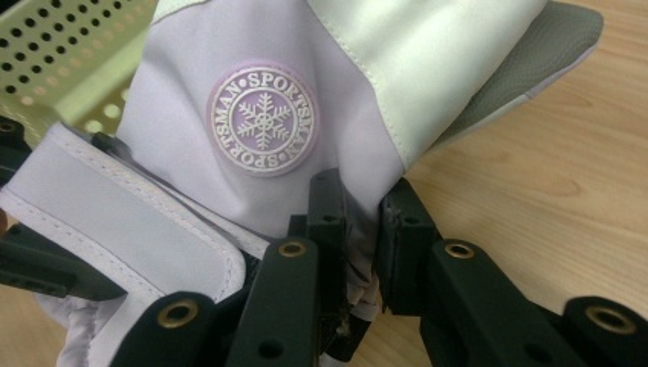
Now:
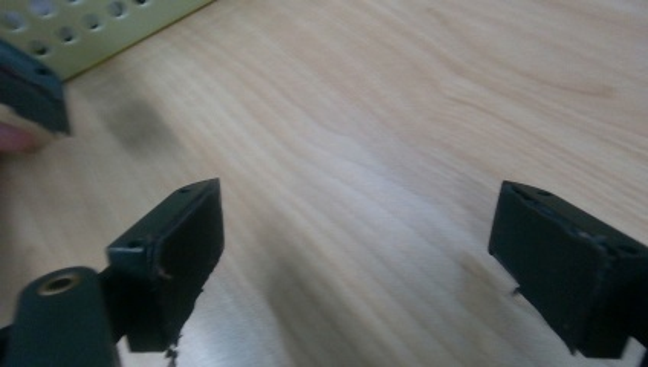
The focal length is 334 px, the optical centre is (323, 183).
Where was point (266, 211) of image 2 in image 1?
hidden
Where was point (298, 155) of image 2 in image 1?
hidden
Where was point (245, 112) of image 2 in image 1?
hidden
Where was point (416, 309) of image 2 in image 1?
[404, 333]
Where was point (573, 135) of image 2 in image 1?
[486, 194]
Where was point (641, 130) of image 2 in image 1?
[526, 184]
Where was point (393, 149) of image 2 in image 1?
hidden
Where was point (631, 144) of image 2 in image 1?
[521, 195]
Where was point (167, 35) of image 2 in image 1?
hidden
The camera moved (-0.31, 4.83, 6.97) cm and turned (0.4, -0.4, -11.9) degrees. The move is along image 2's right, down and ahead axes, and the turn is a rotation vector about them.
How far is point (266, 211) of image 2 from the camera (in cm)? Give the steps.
Match in image 1: hidden, so can't triangulate
Depth by eye: about 13.3 cm
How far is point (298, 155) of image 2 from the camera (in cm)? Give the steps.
Match in image 1: hidden, so can't triangulate
Depth by eye: about 14.5 cm
